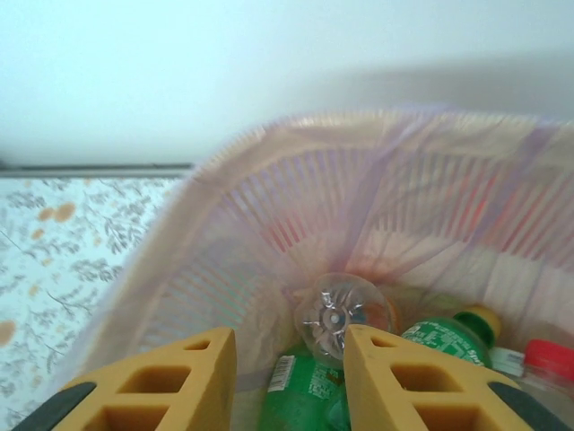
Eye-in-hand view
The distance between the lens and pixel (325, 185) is 19.3 cm.
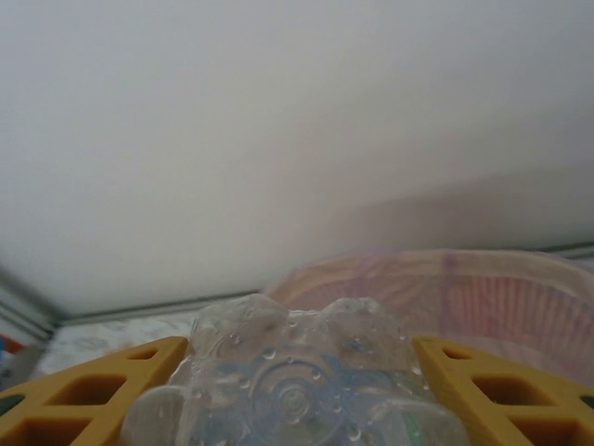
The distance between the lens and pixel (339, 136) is 46.8 cm.
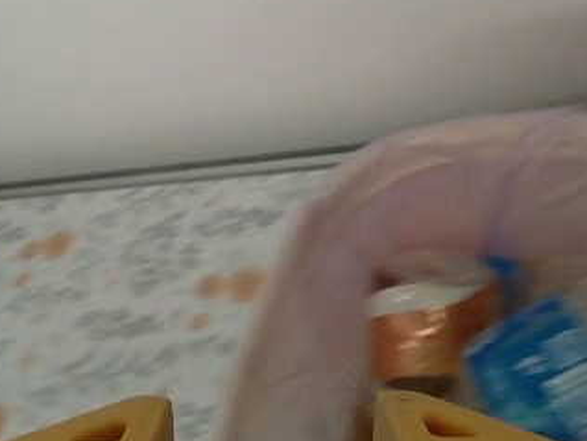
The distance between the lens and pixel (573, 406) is 27.6 cm.
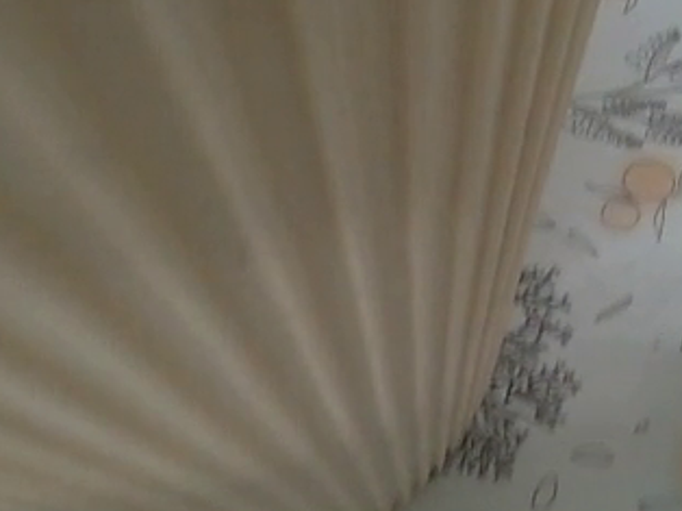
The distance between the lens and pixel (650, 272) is 18.1 cm.
